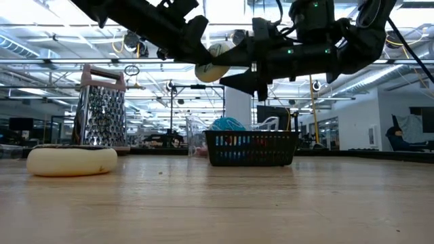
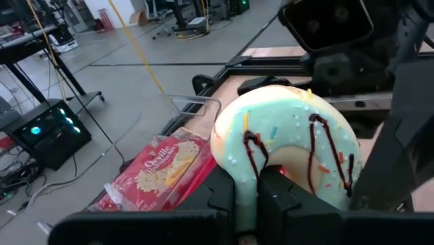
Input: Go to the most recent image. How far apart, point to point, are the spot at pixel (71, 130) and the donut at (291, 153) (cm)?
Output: 252.4 cm
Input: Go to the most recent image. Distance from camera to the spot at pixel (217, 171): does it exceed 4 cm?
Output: yes
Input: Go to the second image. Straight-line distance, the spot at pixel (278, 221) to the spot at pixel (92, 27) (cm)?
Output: 729.7 cm
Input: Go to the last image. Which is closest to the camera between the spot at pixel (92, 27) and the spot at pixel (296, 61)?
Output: the spot at pixel (296, 61)
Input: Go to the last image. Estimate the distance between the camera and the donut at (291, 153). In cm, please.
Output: 8.8 cm
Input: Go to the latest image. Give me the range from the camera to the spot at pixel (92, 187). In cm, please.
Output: 169.1 cm
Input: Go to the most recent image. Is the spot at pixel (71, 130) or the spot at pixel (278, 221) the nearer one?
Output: the spot at pixel (278, 221)
